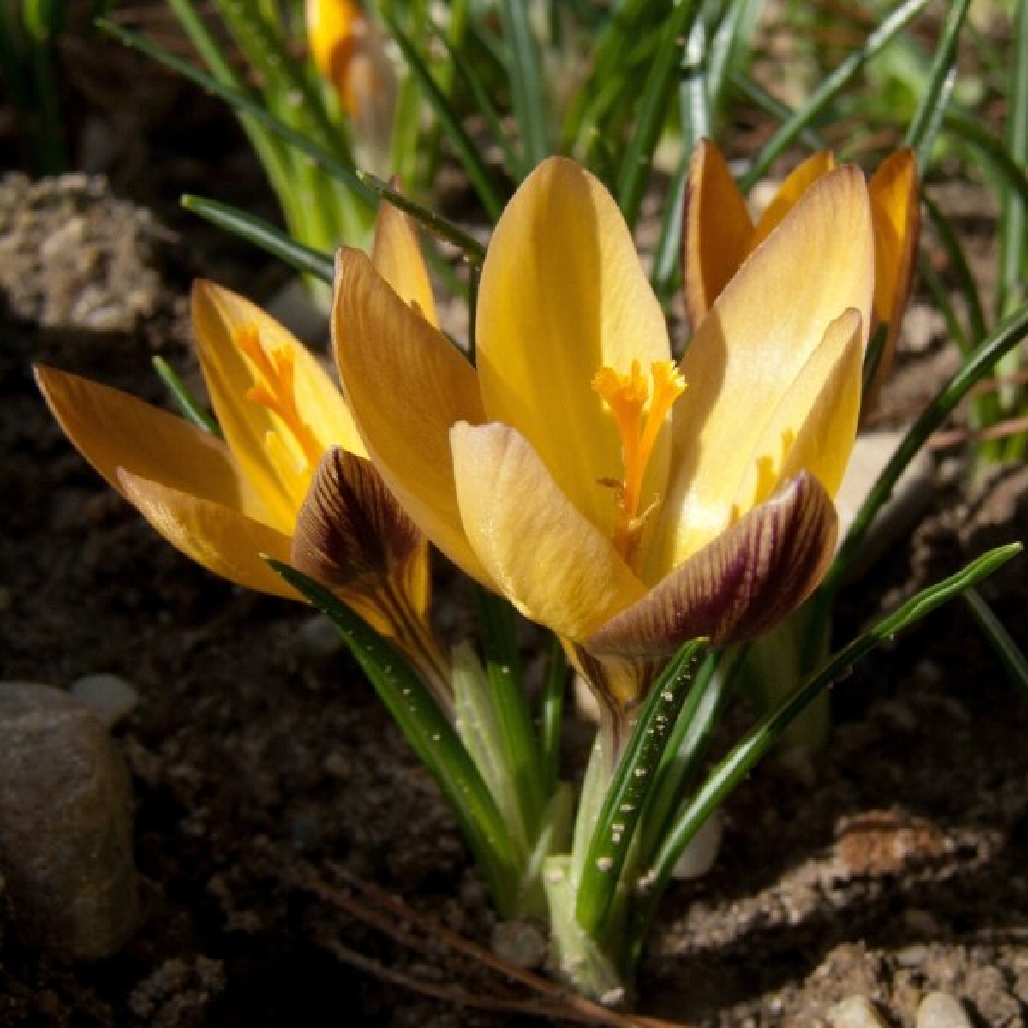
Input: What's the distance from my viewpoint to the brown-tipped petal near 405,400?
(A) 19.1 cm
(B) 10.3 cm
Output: (A)
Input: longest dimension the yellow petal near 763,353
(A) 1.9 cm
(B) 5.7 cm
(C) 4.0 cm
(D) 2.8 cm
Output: (C)
